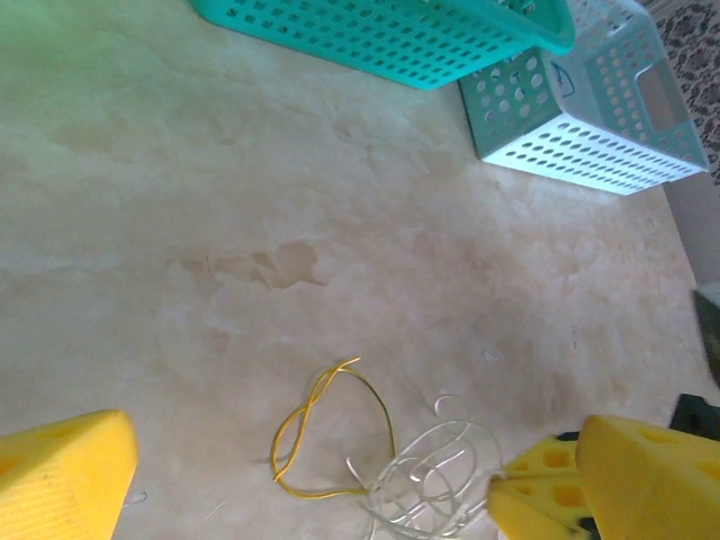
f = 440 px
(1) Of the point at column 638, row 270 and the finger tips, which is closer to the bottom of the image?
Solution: The finger tips
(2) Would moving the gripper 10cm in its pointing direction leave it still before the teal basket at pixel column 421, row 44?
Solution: Yes
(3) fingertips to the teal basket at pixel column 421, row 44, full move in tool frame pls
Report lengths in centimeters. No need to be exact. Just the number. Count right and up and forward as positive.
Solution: +4, +8, +25
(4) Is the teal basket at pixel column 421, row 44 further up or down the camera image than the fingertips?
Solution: Up
